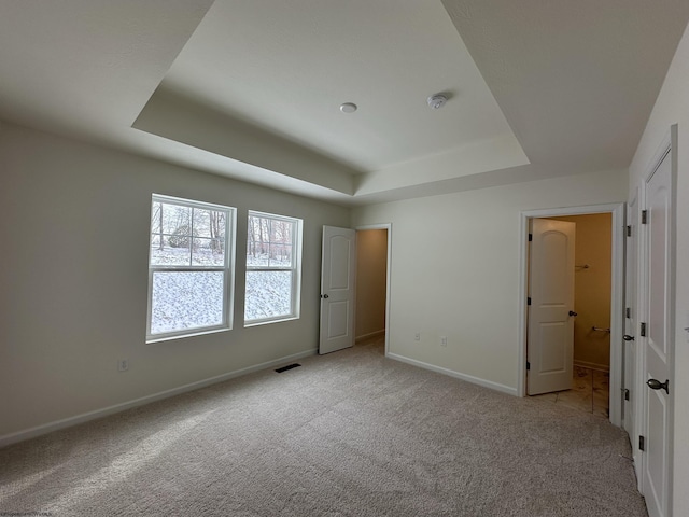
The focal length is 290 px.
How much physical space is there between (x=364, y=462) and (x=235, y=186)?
3.14m

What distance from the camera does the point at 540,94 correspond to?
5.46 feet

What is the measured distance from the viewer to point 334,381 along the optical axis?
3471mm

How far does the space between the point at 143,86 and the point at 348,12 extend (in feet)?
4.15

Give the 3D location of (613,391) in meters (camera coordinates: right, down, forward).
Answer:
(2.52, 1.25, 2.70)

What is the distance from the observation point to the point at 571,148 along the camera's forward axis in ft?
7.73

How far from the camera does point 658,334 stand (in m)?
1.57

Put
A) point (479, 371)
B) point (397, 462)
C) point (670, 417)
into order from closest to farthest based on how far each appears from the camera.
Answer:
1. point (670, 417)
2. point (397, 462)
3. point (479, 371)

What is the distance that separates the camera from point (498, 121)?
2521mm

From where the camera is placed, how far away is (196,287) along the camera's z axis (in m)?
3.30

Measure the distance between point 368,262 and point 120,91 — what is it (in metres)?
4.64

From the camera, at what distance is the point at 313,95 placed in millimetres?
2223

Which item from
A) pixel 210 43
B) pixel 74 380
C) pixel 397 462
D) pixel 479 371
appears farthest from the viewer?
pixel 479 371

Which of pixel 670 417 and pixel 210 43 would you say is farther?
pixel 210 43

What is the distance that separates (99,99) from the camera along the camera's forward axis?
1.84 meters

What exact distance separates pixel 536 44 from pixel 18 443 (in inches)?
165

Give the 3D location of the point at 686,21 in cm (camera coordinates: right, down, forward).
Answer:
(133, -92, 112)

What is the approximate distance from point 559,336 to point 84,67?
4.75 meters

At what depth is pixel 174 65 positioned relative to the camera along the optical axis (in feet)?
6.32

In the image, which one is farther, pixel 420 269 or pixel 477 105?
pixel 420 269

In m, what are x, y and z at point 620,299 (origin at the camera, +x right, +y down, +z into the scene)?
(2.60, 0.39, 2.71)

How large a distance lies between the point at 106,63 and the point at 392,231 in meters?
3.61

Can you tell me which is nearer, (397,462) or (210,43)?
(210,43)
